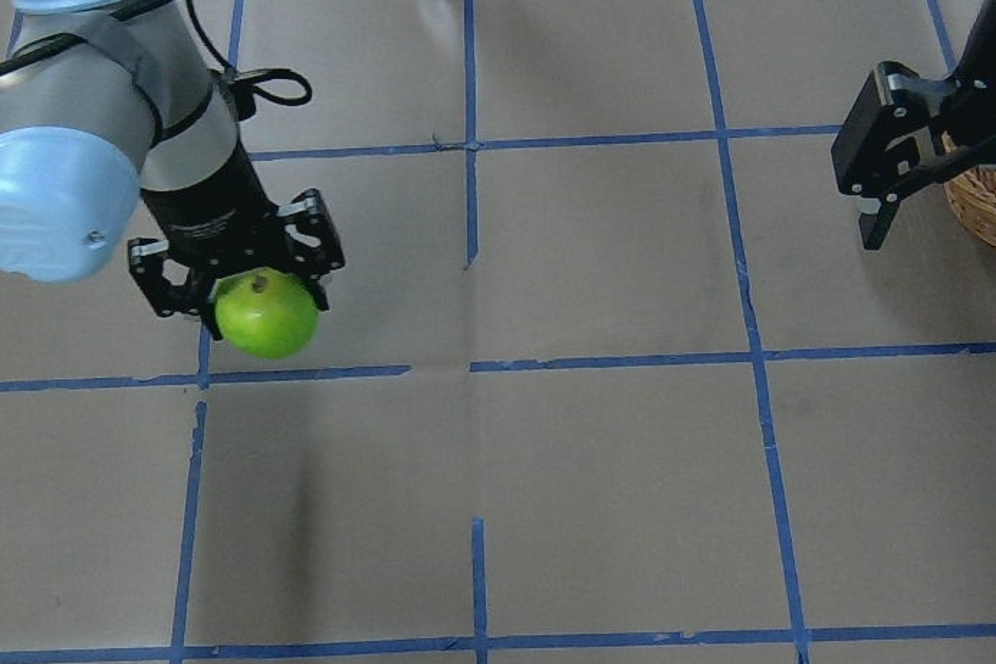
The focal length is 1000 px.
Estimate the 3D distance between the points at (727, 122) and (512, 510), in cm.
44.6
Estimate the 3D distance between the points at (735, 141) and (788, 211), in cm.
8.9
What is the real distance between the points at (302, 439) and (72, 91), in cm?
43.6
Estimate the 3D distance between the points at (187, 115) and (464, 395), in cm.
37.4
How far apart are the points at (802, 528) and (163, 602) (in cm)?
51.9
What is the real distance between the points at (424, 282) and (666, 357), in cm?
22.8
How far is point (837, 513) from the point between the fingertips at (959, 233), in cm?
34.6
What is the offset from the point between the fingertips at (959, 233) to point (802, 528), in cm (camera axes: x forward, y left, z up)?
28.6, -1.8, -19.4
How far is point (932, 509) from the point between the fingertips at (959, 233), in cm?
36.0
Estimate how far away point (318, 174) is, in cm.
98.1
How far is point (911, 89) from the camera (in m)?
0.44
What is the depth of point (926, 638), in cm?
76.8
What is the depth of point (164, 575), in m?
0.82
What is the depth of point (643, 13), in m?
1.04
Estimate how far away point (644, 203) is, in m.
0.94
